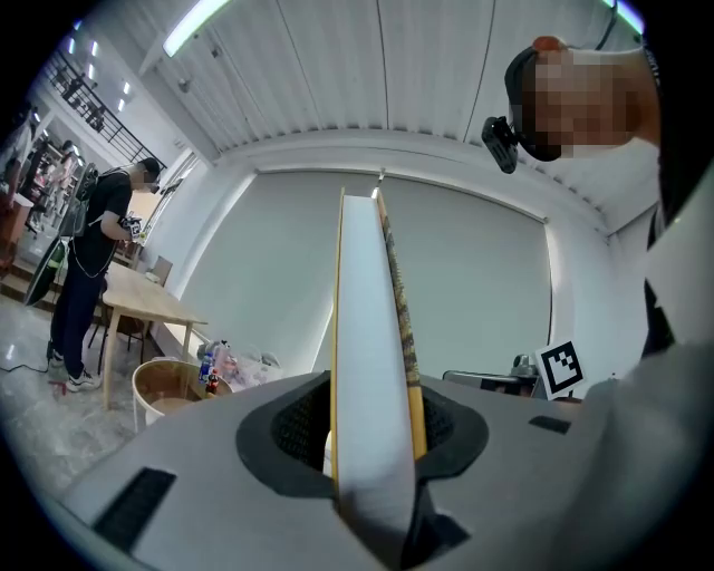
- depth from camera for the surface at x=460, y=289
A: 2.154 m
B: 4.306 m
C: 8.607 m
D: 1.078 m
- D: 1.078 m
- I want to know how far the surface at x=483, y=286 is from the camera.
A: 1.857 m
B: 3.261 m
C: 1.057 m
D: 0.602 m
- C: 1.057 m
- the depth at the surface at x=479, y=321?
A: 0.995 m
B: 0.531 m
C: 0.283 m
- A: 0.995 m
